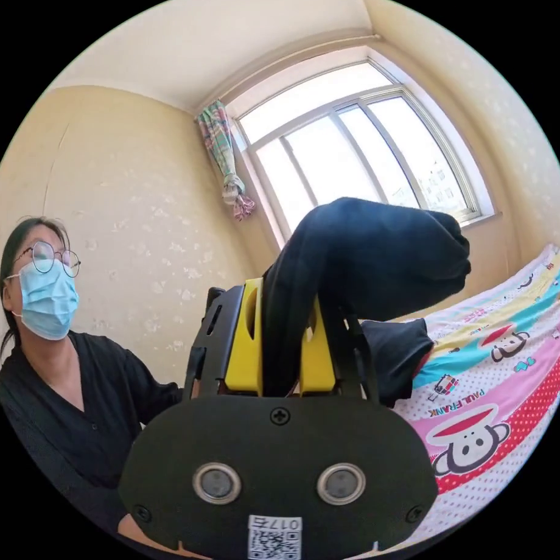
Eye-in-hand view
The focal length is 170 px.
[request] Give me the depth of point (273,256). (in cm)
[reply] 134.0
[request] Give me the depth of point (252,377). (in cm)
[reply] 6.0
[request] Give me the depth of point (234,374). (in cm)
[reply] 6.1
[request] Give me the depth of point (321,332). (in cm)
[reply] 7.8
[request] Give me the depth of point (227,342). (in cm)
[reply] 7.3
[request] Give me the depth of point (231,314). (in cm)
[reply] 8.7
